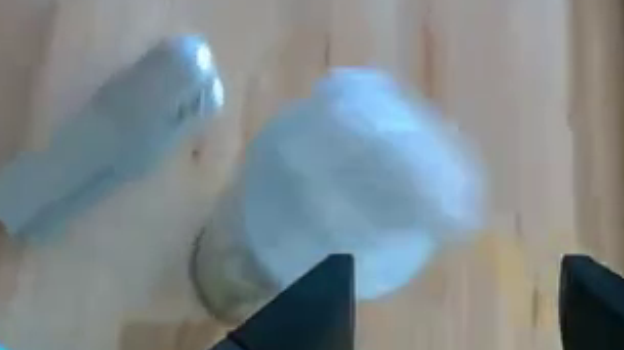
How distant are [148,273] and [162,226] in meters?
0.025

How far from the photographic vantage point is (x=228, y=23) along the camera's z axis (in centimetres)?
39.9

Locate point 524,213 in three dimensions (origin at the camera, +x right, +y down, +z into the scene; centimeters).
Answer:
(13.6, 2.5, 41.0)

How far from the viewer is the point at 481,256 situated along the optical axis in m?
0.393

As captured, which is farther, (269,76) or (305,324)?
(269,76)

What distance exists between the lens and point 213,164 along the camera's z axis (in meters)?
0.372

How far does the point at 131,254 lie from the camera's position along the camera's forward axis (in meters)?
0.347

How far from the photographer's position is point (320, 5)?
0.417m

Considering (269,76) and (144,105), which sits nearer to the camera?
(144,105)

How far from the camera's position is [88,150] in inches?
12.57

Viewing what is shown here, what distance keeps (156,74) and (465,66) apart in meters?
0.204

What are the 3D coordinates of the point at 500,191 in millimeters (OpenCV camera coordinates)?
(120, 10, 410)

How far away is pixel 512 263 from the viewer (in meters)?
0.397

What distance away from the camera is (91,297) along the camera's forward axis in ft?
1.104

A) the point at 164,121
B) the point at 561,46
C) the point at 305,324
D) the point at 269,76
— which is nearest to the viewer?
the point at 305,324

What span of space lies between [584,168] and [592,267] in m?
0.366

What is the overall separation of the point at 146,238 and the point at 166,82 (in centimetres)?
8.2

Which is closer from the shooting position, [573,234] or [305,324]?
[305,324]

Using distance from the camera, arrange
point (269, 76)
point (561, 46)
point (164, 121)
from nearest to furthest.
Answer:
1. point (164, 121)
2. point (269, 76)
3. point (561, 46)

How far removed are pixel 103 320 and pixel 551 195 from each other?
0.901 feet

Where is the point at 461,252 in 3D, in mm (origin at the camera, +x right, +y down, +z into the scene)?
(90, 47, 390)

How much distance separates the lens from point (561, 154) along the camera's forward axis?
16.95 inches

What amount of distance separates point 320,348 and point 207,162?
0.300 m
